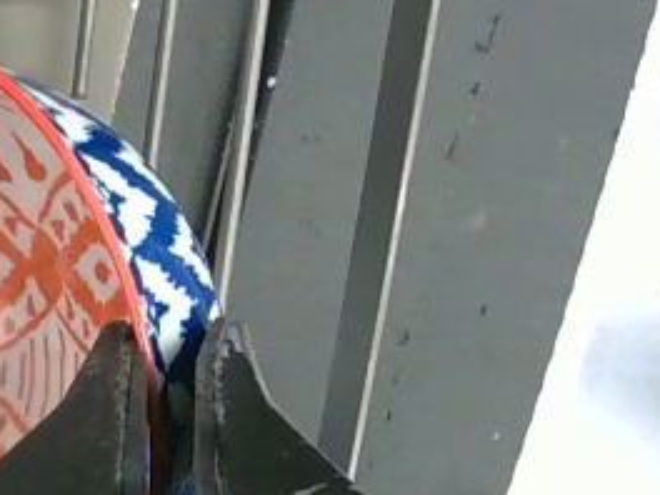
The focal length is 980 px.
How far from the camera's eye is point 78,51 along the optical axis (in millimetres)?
240

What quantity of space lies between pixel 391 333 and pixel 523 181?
0.199ft

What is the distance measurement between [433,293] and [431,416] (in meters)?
0.040

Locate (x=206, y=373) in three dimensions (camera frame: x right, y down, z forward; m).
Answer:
(-0.015, 0.015, 0.119)

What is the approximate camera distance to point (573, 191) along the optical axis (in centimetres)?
31.4

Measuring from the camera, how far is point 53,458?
3.54 inches

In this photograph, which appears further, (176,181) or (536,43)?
(536,43)

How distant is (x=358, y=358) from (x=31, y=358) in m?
0.134

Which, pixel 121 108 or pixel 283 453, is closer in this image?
pixel 283 453

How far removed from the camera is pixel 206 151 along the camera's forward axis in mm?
276

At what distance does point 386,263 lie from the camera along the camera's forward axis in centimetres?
29.2

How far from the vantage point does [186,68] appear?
26.6 cm

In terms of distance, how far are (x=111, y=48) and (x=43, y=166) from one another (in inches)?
3.70

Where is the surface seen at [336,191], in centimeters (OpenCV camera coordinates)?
(0.1, -1.6, 28.1)

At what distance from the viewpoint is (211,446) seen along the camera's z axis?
96mm

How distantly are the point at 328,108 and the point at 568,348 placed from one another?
0.389 ft

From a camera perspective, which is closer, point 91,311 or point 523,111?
point 91,311

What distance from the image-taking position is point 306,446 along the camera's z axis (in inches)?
3.82

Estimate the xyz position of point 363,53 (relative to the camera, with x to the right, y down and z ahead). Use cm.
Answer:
(0.9, -5.4, 27.4)

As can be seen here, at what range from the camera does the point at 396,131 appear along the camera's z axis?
0.928 ft

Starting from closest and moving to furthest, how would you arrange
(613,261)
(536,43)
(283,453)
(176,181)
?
(283,453)
(176,181)
(536,43)
(613,261)

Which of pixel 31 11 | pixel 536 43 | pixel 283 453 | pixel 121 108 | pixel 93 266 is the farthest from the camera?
pixel 536 43
